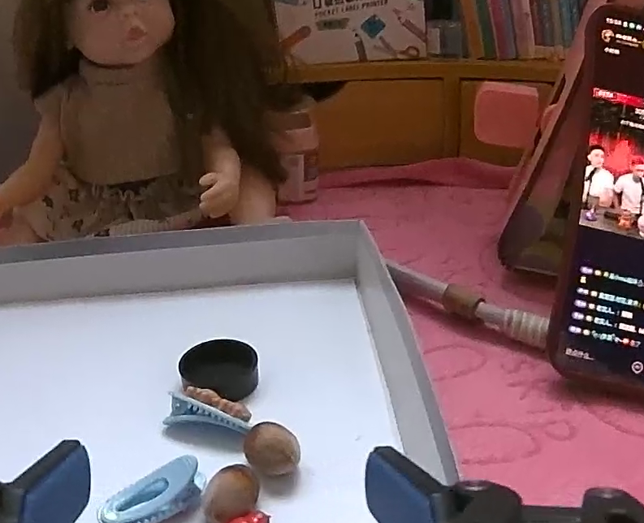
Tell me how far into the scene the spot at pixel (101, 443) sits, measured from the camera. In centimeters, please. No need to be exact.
About 22 centimeters
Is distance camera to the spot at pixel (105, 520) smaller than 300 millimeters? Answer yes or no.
Yes
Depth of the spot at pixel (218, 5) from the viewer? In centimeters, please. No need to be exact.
About 36 centimeters
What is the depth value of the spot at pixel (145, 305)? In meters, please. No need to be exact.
About 0.31 meters
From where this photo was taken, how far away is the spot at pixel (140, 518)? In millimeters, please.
About 177 millimeters
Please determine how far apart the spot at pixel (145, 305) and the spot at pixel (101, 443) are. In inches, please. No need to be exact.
About 4 inches
